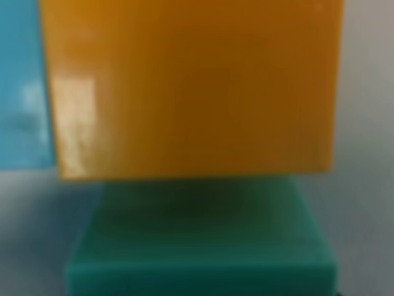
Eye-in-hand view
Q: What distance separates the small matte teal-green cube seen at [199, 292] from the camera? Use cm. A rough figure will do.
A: 7 cm.
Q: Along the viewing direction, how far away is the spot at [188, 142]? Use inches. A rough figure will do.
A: 3 in.
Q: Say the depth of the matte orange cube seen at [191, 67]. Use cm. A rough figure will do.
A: 7 cm.
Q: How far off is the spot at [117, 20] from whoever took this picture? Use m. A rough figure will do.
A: 0.07 m.
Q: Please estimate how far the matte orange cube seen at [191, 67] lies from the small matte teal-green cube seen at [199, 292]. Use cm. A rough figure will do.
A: 3 cm.
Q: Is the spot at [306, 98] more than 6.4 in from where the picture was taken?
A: No.
